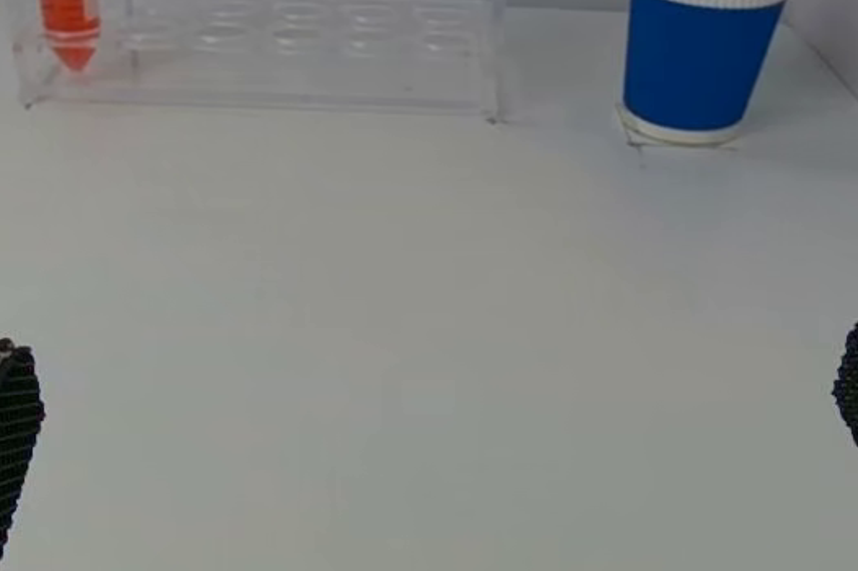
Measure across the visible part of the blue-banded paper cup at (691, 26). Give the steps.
Physical size: about 6.3 cm
Opposite edges: (628, 22), (771, 32)
Size in pixels = sqrt((771 - 628)^2 + (32 - 22)^2) = 143 px
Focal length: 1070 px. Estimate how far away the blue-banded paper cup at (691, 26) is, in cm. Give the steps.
Distance = focal length * physical size / size in pixels = 1070 * 6.3 / 143 = 47.1 cm
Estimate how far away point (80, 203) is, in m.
0.445
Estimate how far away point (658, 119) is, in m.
0.505
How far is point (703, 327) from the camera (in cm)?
38.6
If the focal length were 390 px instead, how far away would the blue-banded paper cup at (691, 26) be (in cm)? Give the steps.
Distance = focal length * physical size / size in pixels = 390 * 6.3 / 143 = 17.2 cm
